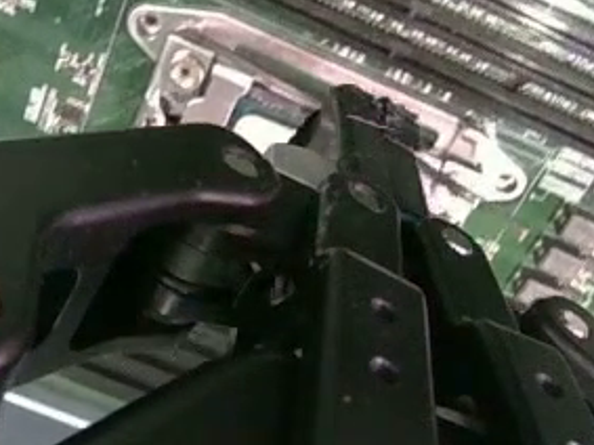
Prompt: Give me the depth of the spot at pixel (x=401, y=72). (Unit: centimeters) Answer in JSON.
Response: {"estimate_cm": 19.1}

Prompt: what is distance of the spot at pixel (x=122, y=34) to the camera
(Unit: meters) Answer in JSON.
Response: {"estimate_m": 0.195}

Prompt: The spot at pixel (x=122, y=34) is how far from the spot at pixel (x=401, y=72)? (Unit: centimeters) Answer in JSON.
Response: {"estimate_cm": 6.6}

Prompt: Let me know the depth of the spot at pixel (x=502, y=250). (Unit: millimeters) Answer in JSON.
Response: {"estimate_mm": 214}

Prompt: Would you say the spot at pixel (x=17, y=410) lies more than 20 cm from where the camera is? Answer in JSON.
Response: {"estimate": true}

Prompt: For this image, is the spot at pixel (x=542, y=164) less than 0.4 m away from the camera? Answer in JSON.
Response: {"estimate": true}

